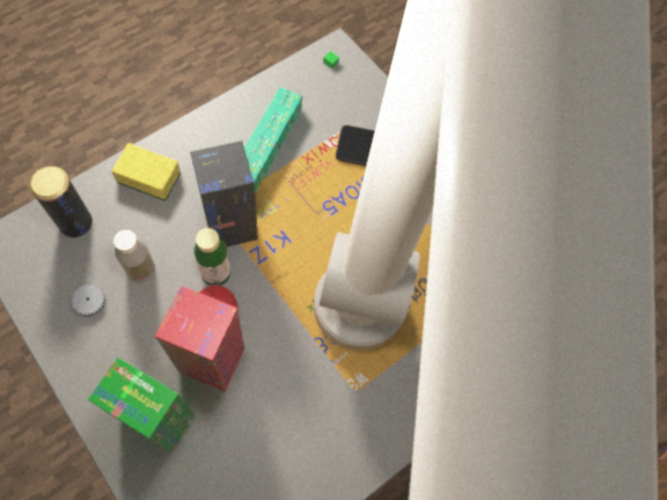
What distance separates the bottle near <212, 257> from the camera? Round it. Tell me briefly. Somewhere near 85 cm.
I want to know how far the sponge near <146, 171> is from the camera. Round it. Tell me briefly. Roughly 97 cm.
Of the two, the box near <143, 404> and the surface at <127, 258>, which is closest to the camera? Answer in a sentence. It's the box near <143, 404>.
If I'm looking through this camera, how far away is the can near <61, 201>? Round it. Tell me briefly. About 86 cm.
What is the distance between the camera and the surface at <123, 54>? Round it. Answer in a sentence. It's about 190 cm away.
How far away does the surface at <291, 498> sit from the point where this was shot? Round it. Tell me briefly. Roughly 83 cm from the viewpoint.
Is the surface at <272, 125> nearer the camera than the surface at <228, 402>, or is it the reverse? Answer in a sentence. The surface at <228, 402> sits closer.
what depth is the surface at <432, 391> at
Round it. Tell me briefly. 21 cm.
